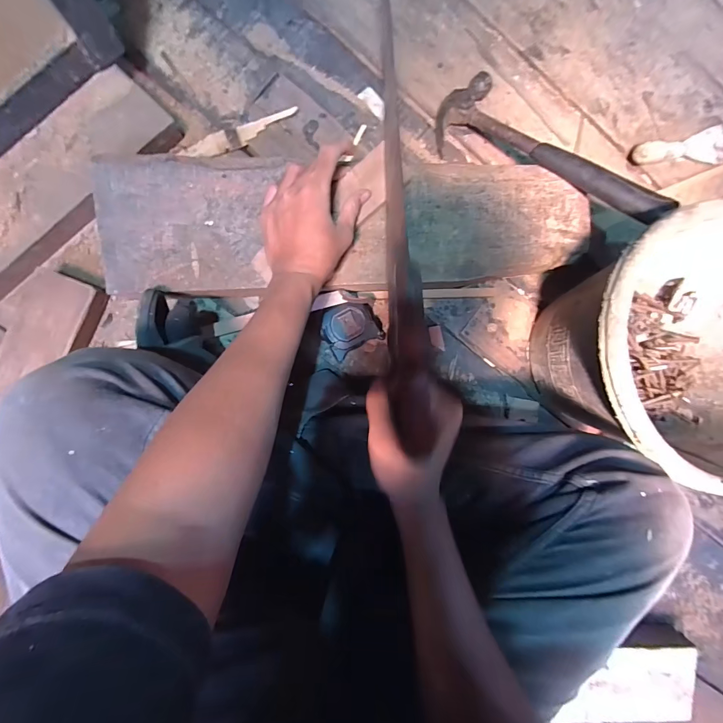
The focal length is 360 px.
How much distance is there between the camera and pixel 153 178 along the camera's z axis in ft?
1.245

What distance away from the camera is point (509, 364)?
0.529 m

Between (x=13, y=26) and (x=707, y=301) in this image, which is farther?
(x=707, y=301)

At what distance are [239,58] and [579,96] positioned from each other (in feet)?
1.591

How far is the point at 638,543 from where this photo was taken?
0.301 m

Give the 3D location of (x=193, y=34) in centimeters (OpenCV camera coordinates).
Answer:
(-21.7, -42.1, 46.5)

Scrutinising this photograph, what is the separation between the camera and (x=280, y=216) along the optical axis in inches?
13.65

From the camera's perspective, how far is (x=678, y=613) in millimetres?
567

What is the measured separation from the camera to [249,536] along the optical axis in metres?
0.300

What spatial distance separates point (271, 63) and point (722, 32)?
2.300ft

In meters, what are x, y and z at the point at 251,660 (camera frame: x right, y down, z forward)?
(-0.081, 0.221, 0.268)

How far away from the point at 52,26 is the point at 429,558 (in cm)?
61.0

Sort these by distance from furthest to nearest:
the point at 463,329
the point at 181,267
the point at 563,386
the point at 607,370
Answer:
the point at 463,329
the point at 563,386
the point at 181,267
the point at 607,370

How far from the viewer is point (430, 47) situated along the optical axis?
0.510 meters

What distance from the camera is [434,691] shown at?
0.271m

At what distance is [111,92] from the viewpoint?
16.25 inches

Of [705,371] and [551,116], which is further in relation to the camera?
[551,116]

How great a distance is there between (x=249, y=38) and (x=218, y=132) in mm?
138

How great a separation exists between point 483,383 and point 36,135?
62.4 centimetres

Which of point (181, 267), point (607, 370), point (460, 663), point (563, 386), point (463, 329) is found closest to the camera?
point (460, 663)

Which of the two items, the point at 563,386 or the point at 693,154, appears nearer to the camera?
the point at 563,386

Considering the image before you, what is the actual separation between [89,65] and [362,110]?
0.318 metres

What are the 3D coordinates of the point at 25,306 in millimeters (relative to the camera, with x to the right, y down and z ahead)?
(-382, -62, 411)
